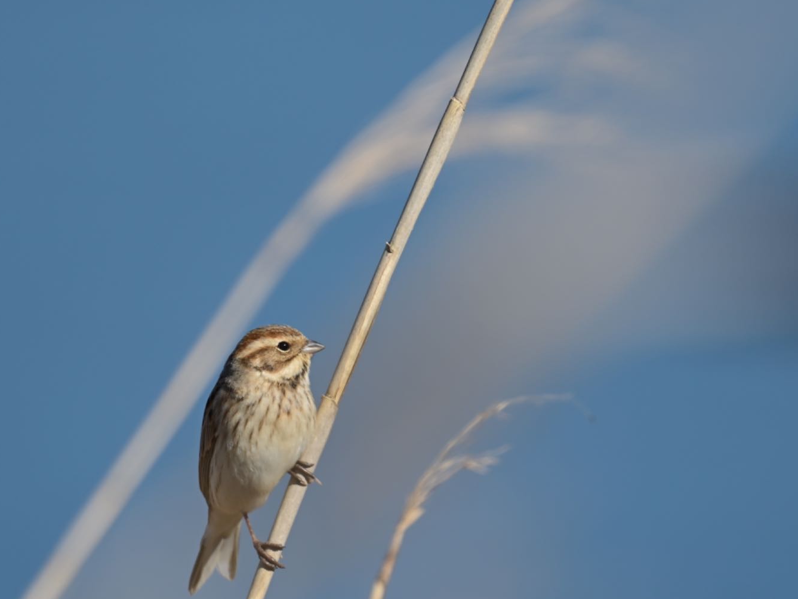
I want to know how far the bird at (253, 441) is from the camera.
around 77.4 cm
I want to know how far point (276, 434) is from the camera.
around 76.9 cm
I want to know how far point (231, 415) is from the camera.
around 79.0 cm
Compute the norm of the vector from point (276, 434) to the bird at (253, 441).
around 1.2 cm
